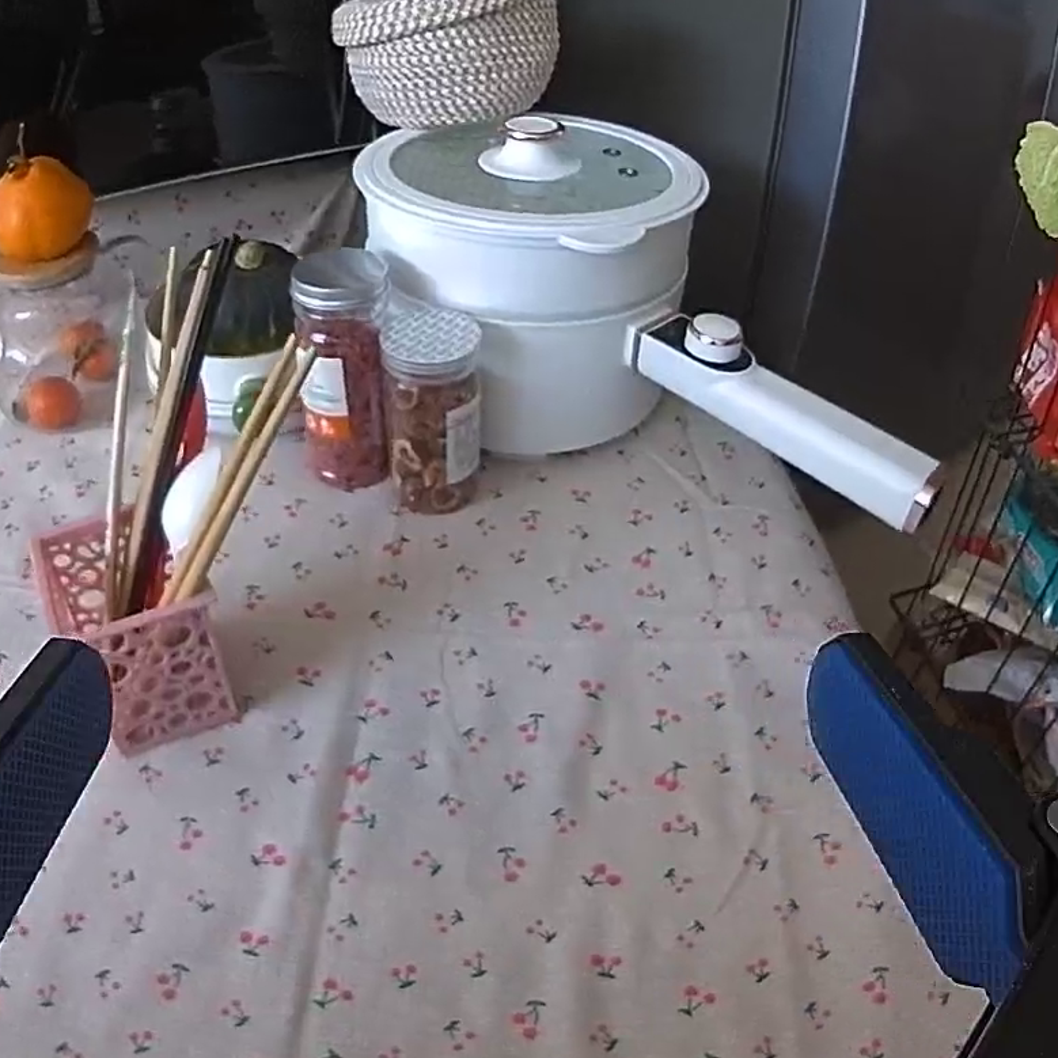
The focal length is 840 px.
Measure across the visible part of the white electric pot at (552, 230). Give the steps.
True size ≈ 21.9 cm
Opposite edges: (523, 117), (565, 452)
Size in pixels = √((565 - 523)² + (452 - 117)²) = 338 px
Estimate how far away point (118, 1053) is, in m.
0.242
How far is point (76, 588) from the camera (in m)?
0.381
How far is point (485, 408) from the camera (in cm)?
52.7
